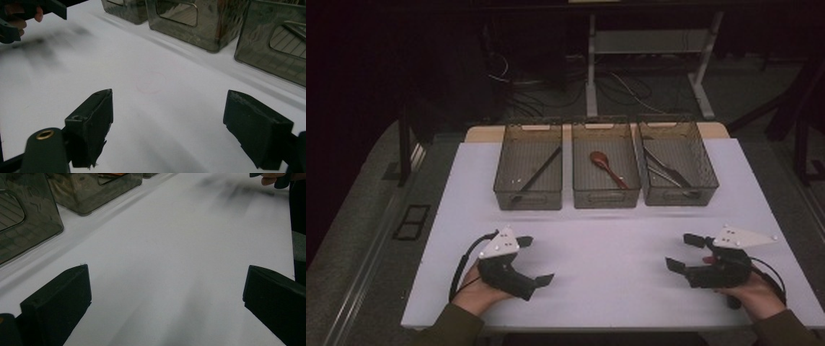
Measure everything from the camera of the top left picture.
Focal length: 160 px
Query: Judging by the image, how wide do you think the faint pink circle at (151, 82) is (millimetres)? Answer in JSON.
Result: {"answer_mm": 38}
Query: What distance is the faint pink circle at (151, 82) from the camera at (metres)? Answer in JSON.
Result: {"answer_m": 0.202}
